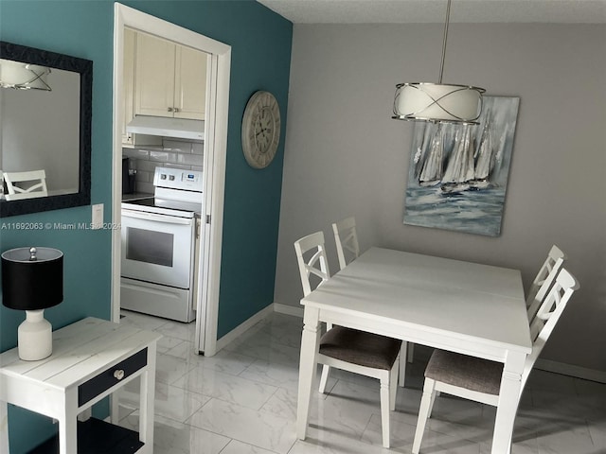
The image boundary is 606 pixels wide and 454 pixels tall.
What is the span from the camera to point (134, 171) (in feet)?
15.0

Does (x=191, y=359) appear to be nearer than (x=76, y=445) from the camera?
No

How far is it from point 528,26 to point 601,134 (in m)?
0.84

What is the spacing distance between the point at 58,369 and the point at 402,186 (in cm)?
267

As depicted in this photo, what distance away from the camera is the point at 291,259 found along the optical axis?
167 inches

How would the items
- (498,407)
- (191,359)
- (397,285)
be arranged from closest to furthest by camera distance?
(498,407), (397,285), (191,359)

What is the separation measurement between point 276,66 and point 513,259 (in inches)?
85.0

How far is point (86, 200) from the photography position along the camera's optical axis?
7.23ft

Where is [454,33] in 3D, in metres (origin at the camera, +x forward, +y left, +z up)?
(3.54, -1.02, 1.31)

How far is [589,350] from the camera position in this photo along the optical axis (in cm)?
354

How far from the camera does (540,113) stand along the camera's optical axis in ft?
11.3

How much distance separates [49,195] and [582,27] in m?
3.21

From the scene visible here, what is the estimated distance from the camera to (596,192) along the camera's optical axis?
11.1 ft

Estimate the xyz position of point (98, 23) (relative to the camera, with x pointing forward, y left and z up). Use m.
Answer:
(2.14, 0.84, 0.84)

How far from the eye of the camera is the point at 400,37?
12.1ft

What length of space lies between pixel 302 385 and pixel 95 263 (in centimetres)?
114

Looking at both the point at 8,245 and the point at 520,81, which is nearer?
the point at 8,245

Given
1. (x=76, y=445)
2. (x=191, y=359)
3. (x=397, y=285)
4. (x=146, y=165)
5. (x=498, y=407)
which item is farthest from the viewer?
(x=146, y=165)

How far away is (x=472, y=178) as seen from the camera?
3.60 meters

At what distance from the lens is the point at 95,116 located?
2193 mm

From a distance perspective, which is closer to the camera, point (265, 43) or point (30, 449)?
point (30, 449)

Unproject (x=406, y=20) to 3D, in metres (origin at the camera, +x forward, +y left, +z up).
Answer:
(3.58, -0.71, 1.42)

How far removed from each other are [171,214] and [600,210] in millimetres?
2920
